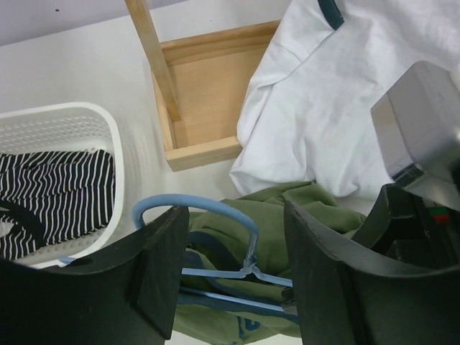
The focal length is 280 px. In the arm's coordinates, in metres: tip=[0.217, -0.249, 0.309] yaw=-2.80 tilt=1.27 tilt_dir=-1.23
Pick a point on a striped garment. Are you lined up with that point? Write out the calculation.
Striped garment: at (58, 194)
Going straight down, the gripper lands at: (235, 256)
Gap right in the picture ≈ -0.273 m
Gap up in the picture ≈ 0.094 m
Picture right, in the arm's axes = (cos(yaw), sin(yaw)) = (cos(-2.80), sin(-2.80)) = (-0.942, -0.335)
Picture up, in the arm's axes = (-sin(yaw), cos(yaw)) = (0.335, -0.942)
Move = gap right × picture right + gap up × picture up = -0.273 × (-0.942, -0.335) + 0.094 × (0.335, -0.942) = (0.289, 0.003) m
Target = tip + move = (0.217, -0.249) + (0.289, 0.003) = (0.506, -0.246) m
Length of the move = √(0.289² + 0.003²) = 0.289 m
Lined up (within 0.02 m)? 0.289 ≥ 0.02, so no
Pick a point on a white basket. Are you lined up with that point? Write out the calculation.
White basket: at (77, 126)
Going straight down, the gripper lands at: (235, 256)
Gap right in the picture ≈ -0.262 m
Gap up in the picture ≈ 0.208 m
Picture right, in the arm's axes = (cos(yaw), sin(yaw)) = (cos(-2.80), sin(-2.80)) = (-0.942, -0.335)
Picture up, in the arm's axes = (-sin(yaw), cos(yaw)) = (0.335, -0.942)
Move = gap right × picture right + gap up × picture up = -0.262 × (-0.942, -0.335) + 0.208 × (0.335, -0.942) = (0.316, -0.108) m
Target = tip + move = (0.217, -0.249) + (0.316, -0.108) = (0.533, -0.357) m
Length of the move = √(0.316² + (-0.108)²) = 0.334 m
Lined up (within 0.02 m)? 0.334 ≥ 0.02, so no
